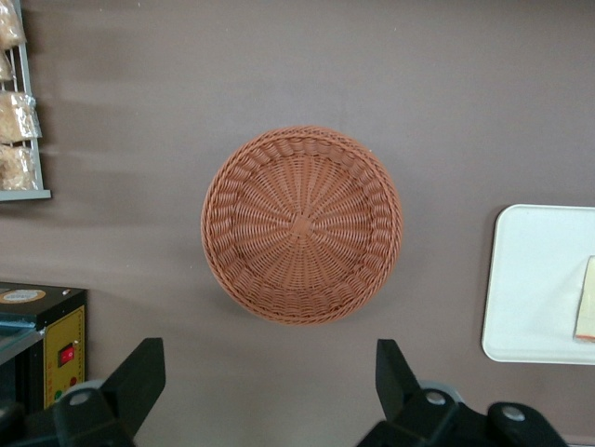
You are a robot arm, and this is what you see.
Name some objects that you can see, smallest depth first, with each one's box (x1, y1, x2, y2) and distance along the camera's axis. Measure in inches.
black and yellow machine: [0, 282, 86, 413]; 19.3 in
plastic wrapped bread: [0, 145, 36, 191]; 20.6 in
gray metal rack: [0, 0, 51, 201]; 21.0 in
brown wicker basket: [202, 127, 403, 324]; 22.3 in
white tray: [483, 205, 595, 365]; 23.0 in

